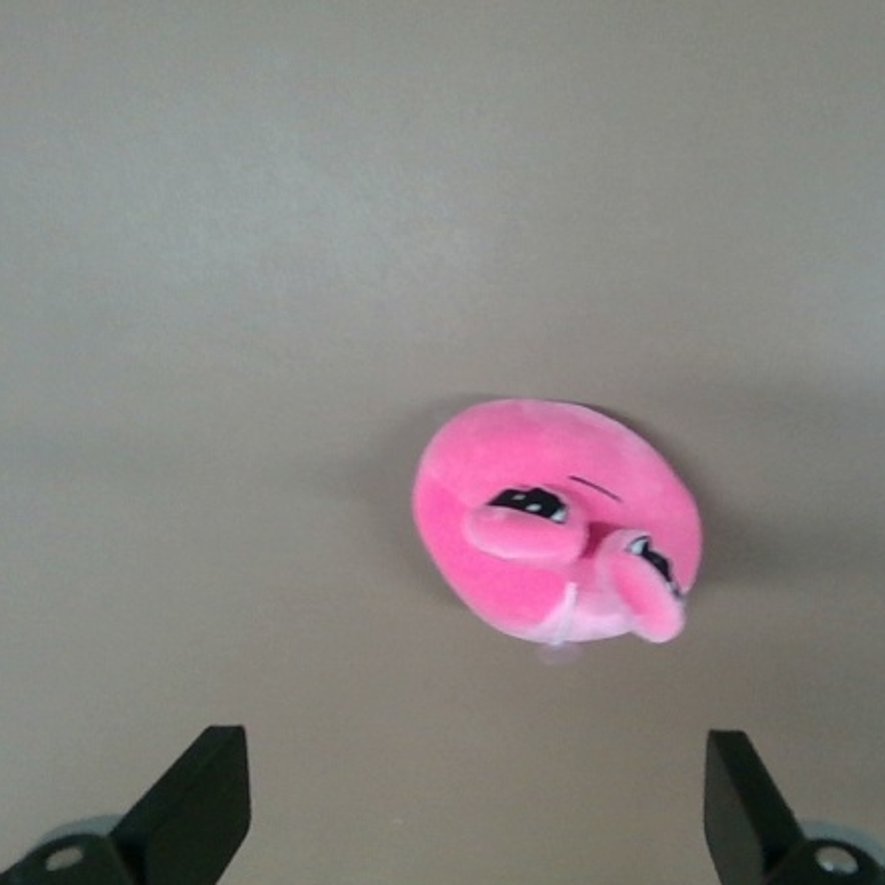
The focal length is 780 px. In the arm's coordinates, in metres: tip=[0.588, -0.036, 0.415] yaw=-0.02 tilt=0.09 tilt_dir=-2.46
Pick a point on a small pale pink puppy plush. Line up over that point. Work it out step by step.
Small pale pink puppy plush: at (554, 518)
Going straight down, the gripper lands at: (540, 544)
Offset right in the picture ≈ 0.007 m
Offset up in the picture ≈ 0.010 m
Picture right, in the arm's axes = (cos(yaw), sin(yaw)) = (cos(-0.02), sin(-0.02)) = (1.000, -0.020)
Picture up, in the arm's axes = (-sin(yaw), cos(yaw)) = (0.020, 1.000)
Move = offset right · picture right + offset up · picture up = 0.007 · (1.000, -0.020) + 0.010 · (0.020, 1.000) = (0.007, 0.010) m
New position = tip + move = (0.588, -0.036) + (0.007, 0.010) = (0.595, -0.026) m
Distance to move = √(0.007² + 0.010²) = 0.012 m
Lined up to begin with (within 0.02 m)? 0.012 < 0.02, so yes
